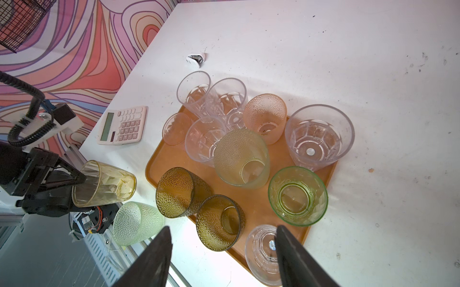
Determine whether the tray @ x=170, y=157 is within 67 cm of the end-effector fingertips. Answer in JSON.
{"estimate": true}

